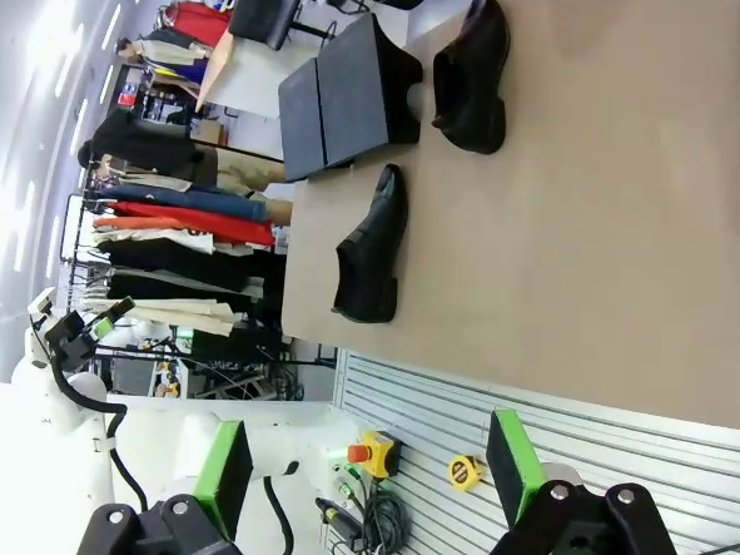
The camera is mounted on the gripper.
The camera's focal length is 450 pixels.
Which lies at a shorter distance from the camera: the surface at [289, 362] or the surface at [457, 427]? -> The surface at [457, 427]
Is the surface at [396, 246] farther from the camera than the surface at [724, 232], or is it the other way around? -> The surface at [396, 246]
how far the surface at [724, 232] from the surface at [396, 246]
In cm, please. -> 51.3 cm
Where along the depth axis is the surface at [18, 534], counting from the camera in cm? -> 84.6 cm
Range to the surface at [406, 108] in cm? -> 73.6 cm
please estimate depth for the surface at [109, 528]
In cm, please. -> 7.6 cm
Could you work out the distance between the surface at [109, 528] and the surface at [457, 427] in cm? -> 76.6 cm
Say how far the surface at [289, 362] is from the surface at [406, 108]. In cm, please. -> 241.8 cm
